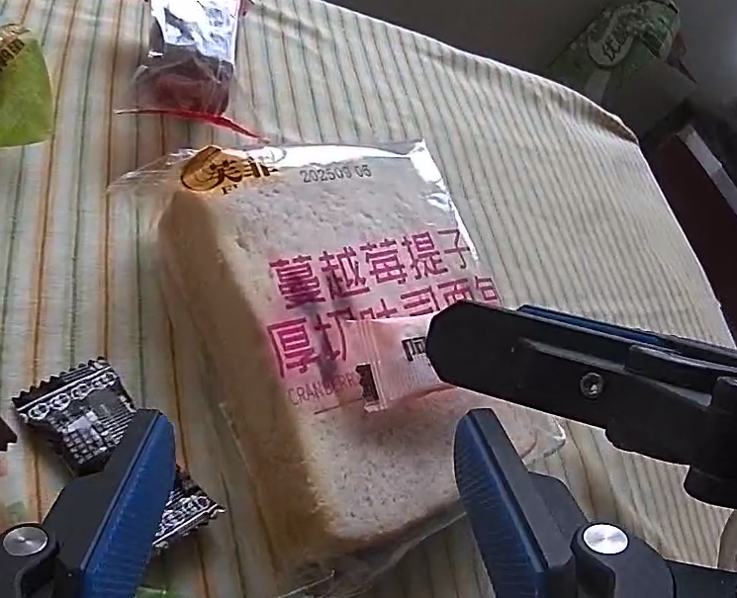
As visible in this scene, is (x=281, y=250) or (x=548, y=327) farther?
(x=281, y=250)

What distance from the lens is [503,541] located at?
9.0cm

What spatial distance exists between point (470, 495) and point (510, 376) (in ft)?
0.091

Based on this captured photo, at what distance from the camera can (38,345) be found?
13.8 cm

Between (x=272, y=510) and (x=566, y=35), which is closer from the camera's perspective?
(x=272, y=510)

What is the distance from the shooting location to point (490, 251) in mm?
263

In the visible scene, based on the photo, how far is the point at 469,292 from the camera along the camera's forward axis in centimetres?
16.9

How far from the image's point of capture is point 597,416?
0.112m

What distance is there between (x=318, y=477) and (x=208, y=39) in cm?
14.3

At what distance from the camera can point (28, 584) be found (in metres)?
0.067

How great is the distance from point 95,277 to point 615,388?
13.3 cm

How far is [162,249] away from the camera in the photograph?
0.545 ft

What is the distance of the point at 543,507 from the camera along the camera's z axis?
0.089 meters

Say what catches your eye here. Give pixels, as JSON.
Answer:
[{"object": "black wrapped sweet", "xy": [99, 439]}]

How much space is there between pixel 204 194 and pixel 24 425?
0.074 meters

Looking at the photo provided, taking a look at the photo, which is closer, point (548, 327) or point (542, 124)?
point (548, 327)

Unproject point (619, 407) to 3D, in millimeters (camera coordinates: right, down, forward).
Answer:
(48, 21, 108)

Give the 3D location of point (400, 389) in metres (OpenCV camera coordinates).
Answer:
(0.008, 0.022, 0.145)
